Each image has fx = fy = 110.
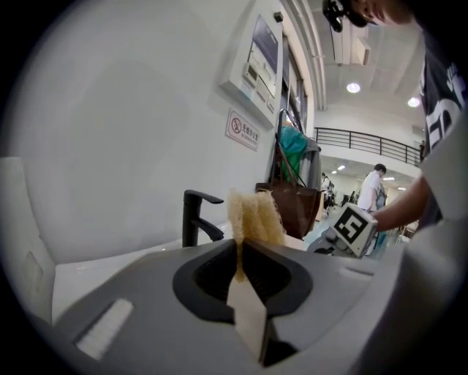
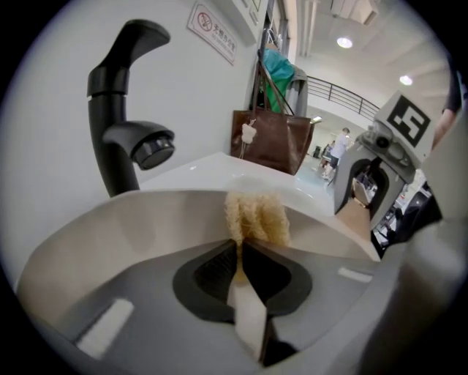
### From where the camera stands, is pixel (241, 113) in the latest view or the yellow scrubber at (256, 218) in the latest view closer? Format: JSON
{"answer": "yellow scrubber at (256, 218) in the latest view"}

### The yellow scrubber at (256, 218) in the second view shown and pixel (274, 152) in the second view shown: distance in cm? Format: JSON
{"answer_cm": 40.6}

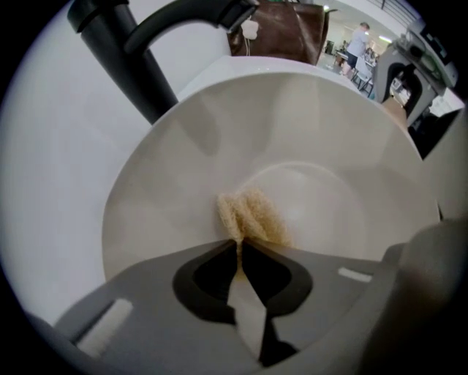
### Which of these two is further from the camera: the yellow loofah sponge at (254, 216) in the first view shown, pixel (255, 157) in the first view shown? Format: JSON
{"answer": "pixel (255, 157) in the first view shown"}

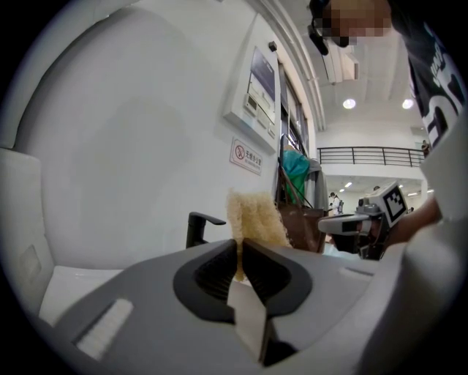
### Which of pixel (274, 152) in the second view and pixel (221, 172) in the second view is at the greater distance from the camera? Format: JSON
{"answer": "pixel (274, 152) in the second view"}

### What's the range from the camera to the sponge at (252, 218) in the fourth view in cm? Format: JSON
{"answer_cm": 11.4}

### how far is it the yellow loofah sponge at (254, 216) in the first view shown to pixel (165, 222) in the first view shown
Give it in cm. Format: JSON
{"answer_cm": 29.2}

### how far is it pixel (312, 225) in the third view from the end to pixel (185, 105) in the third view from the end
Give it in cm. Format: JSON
{"answer_cm": 34.9}

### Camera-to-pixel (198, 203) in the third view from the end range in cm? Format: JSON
{"answer_cm": 11.0}

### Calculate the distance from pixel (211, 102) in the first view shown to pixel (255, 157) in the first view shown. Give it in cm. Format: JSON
{"answer_cm": 35.8}

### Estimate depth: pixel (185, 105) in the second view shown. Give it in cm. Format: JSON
{"answer_cm": 23.0}

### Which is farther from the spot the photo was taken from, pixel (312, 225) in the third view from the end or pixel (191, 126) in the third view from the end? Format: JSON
{"answer": "pixel (191, 126) in the third view from the end"}

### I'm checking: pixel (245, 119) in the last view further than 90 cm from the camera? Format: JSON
{"answer": false}

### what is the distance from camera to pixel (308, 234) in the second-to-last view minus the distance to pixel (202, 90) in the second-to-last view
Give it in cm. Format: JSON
{"answer_cm": 3.0}

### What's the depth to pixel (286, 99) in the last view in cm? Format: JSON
{"answer_cm": 172.6}

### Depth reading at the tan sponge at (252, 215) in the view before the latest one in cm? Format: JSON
{"answer_cm": 12.0}

